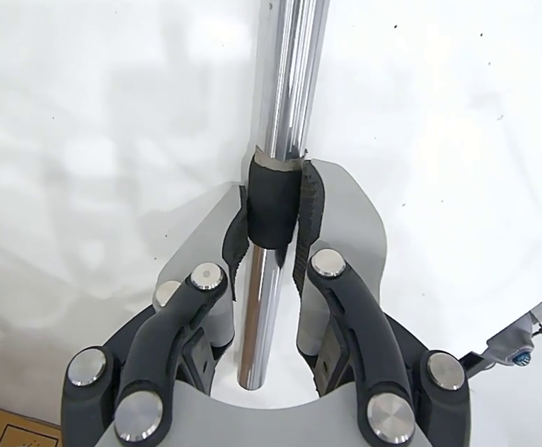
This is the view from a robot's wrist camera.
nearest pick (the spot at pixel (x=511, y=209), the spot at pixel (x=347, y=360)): the spot at pixel (x=347, y=360)
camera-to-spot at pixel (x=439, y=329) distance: 192 millimetres
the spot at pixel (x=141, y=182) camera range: 125 millimetres
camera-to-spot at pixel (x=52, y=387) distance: 200 millimetres
